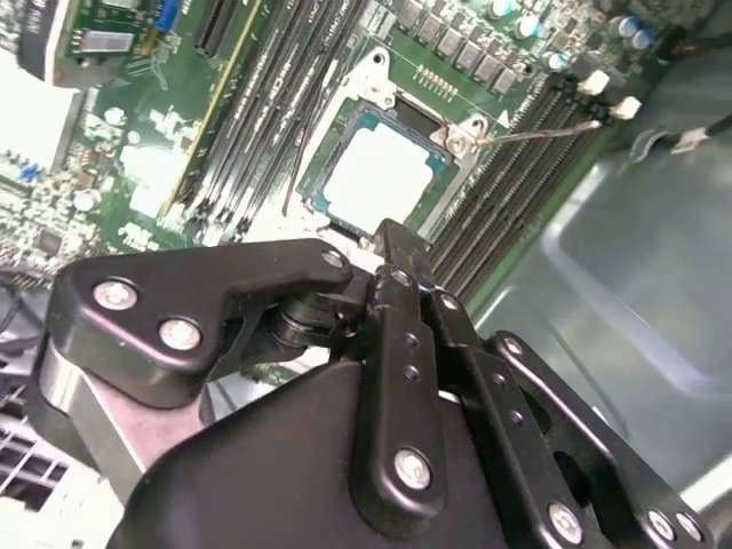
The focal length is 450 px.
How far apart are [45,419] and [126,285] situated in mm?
28

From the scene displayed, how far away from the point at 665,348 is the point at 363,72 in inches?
6.54

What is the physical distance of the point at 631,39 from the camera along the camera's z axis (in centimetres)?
20.0

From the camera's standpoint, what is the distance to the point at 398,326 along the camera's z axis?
0.094 metres

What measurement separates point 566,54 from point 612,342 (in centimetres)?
13.3

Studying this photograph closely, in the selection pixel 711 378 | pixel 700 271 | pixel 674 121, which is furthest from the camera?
pixel 674 121

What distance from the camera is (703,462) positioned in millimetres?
124

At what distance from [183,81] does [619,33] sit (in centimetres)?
19.8

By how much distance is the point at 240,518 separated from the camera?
0.052 metres

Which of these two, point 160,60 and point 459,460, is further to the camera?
point 160,60

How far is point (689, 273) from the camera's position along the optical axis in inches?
6.38

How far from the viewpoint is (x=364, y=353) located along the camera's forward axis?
0.092 metres

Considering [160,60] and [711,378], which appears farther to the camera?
[160,60]

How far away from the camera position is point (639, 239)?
0.190 metres

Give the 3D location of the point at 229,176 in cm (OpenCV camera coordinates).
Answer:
(-6.7, -4.7, 22.4)

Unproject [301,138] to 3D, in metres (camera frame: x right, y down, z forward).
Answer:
(-0.030, -0.064, 0.219)

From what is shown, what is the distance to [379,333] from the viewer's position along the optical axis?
9.0cm

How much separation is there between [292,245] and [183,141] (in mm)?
142

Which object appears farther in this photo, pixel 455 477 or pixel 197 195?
pixel 197 195

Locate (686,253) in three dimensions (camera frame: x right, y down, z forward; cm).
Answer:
(12.0, -0.7, 16.7)

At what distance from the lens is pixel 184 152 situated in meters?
0.221

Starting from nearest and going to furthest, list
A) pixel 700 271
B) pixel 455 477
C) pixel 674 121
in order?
pixel 455 477 → pixel 700 271 → pixel 674 121

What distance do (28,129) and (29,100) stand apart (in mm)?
14
